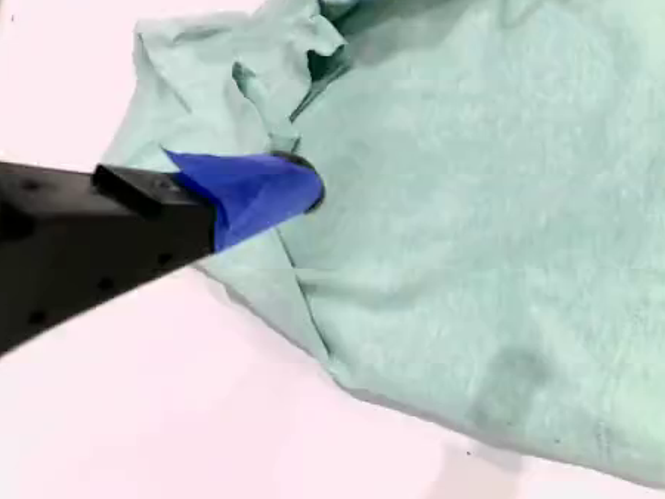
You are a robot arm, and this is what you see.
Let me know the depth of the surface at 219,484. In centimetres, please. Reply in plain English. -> Along the camera's viewing axis, the surface at 219,484 is 23.2 cm out.
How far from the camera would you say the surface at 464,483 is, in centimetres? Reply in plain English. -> From the lens, the surface at 464,483 is about 17.7 cm away.
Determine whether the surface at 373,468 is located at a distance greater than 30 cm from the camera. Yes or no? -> no
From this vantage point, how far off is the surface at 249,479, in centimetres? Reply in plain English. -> The z-distance from the camera to the surface at 249,479 is 22.5 cm.
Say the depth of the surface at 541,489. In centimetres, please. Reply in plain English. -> From the viewpoint of this photo, the surface at 541,489 is 16.4 cm away.
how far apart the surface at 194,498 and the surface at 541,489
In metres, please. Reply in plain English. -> In the real scene, the surface at 194,498 and the surface at 541,489 are separated by 0.127 m, point to point.
